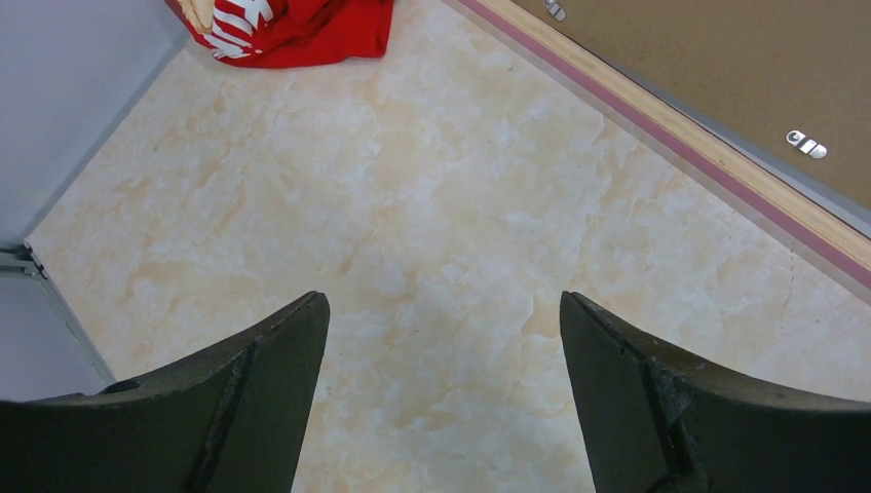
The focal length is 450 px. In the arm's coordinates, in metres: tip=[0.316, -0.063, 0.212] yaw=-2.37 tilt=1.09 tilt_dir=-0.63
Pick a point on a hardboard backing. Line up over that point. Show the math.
Hardboard backing: pixel (763, 62)
Going straight down, the gripper lands at: (523, 321)
Offset right in the image ~ 0.176 m
Offset up in the image ~ 0.179 m
Image right, in the arm's axes = (cos(yaw), sin(yaw)) = (cos(-2.37), sin(-2.37)) = (-0.717, -0.697)
Image up, in the arm's axes = (-sin(yaw), cos(yaw)) = (0.697, -0.717)
Move = offset right * image right + offset up * image up = 0.176 * (-0.717, -0.697) + 0.179 * (0.697, -0.717) = (-0.001, -0.251) m
Goal = tip + move = (0.316, -0.063) + (-0.001, -0.251) = (0.315, -0.314) m
Distance to move = sqrt((-0.001)**2 + (-0.251)**2) = 0.251 m
Lined up before the move (within 0.02 m)? 0.251 >= 0.02, so no
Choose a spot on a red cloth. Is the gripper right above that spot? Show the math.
Red cloth: pixel (270, 33)
Going straight down, the gripper lands at: (523, 321)
Offset right in the image ~ -0.208 m
Offset up in the image ~ 0.252 m
Image right, in the arm's axes = (cos(yaw), sin(yaw)) = (cos(-2.37), sin(-2.37)) = (-0.717, -0.697)
Image up, in the arm's axes = (-sin(yaw), cos(yaw)) = (0.697, -0.717)
Move = offset right * image right + offset up * image up = -0.208 * (-0.717, -0.697) + 0.252 * (0.697, -0.717) = (0.325, -0.036) m
Goal = tip + move = (0.316, -0.063) + (0.325, -0.036) = (0.641, -0.099) m
Distance to move = sqrt(0.325**2 + (-0.036)**2) = 0.327 m
Lined up (within 0.02 m)? 0.327 >= 0.02, so no
